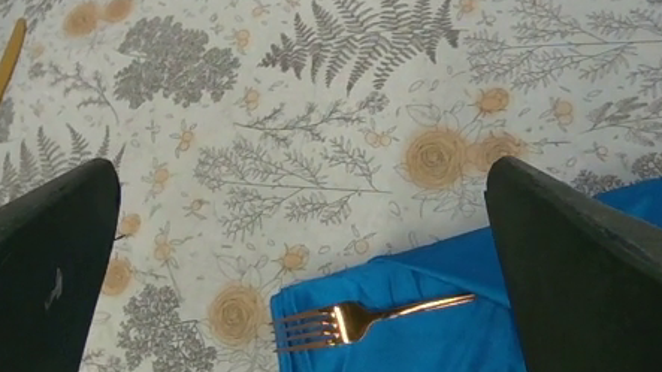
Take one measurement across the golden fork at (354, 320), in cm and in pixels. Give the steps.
Physical span ≈ 11.9 cm
Opposite edges: (277, 339), (468, 294)
Span in pixels = √((468 - 277)² + (339 - 294)²) = 196 px
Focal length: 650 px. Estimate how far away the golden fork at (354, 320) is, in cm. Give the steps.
Distance from the camera = focal length × physical span / span in pixels = 650 × 11.9 / 196 = 39.5 cm
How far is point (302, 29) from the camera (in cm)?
52.1
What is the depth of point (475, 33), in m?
0.467
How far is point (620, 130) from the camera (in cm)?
40.4
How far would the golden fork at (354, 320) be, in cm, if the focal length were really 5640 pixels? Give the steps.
Distance from the camera = focal length × physical span / span in pixels = 5640 × 11.9 / 196 = 342.4 cm
